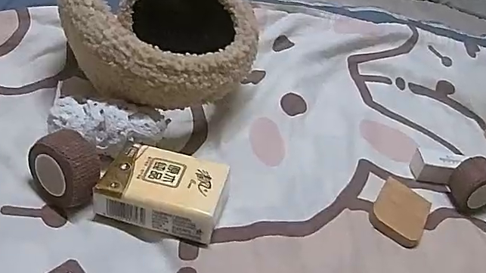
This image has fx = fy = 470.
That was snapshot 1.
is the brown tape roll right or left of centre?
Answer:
Left.
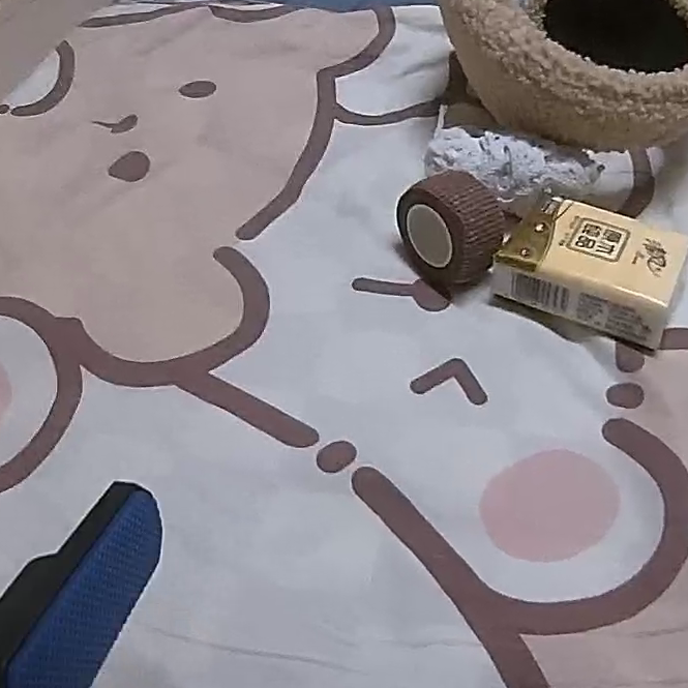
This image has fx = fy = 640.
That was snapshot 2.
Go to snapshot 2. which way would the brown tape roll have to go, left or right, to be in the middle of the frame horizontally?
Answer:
Left.
